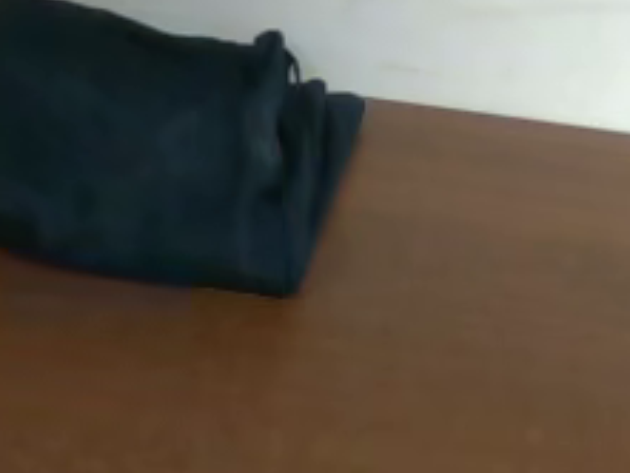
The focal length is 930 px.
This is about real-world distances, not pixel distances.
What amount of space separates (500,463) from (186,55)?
325mm

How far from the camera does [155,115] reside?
1.600 feet

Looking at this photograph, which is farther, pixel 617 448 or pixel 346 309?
pixel 346 309

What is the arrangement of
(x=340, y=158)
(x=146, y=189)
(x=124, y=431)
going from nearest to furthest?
(x=124, y=431), (x=146, y=189), (x=340, y=158)

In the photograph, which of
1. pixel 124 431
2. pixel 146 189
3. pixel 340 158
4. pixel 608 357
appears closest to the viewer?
pixel 124 431

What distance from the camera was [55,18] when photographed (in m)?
0.577

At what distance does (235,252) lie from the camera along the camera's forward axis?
16.56 inches

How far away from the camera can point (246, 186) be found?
448 mm

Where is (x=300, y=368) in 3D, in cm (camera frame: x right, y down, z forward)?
(-0.5, 5.4, 38.4)

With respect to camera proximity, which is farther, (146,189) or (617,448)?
(146,189)

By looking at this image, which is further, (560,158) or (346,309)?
(560,158)

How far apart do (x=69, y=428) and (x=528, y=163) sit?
0.328 metres

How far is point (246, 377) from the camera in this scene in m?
0.379

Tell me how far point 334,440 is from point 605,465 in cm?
10.3

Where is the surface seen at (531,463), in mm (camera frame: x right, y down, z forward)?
(82, 85, 346)

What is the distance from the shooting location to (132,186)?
44.0 cm

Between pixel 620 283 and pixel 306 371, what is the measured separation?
174 mm

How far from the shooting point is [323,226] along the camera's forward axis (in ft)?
1.578

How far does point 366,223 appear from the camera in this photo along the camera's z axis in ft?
1.601

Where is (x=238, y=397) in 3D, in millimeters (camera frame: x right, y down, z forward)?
(-30, 63, 368)

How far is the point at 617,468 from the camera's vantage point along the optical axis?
346mm

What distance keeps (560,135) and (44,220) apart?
0.339m

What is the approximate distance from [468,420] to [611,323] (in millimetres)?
104
